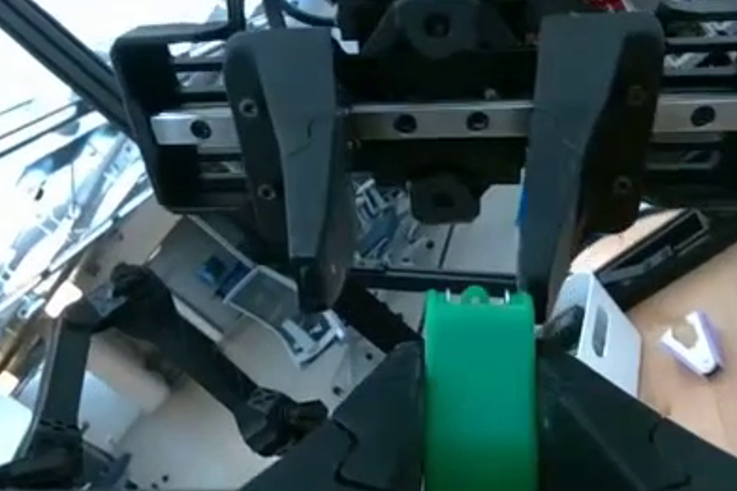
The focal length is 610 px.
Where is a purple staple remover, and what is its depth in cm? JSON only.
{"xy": [698, 358], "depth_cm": 47.2}
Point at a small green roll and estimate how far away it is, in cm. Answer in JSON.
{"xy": [480, 388], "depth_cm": 8.9}
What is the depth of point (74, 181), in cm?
469.2
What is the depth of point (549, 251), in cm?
11.2
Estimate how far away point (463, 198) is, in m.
0.186
